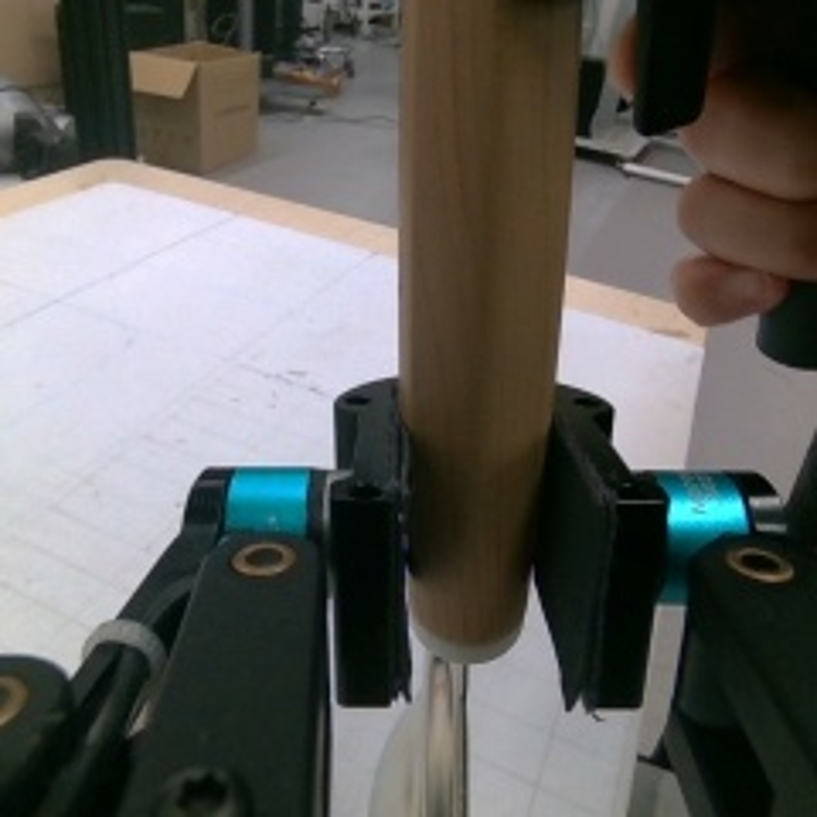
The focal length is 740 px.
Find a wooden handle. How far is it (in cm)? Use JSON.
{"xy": [488, 49], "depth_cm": 7.4}
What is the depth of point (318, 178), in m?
2.64
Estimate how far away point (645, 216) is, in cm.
270.3
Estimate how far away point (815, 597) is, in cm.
6.6
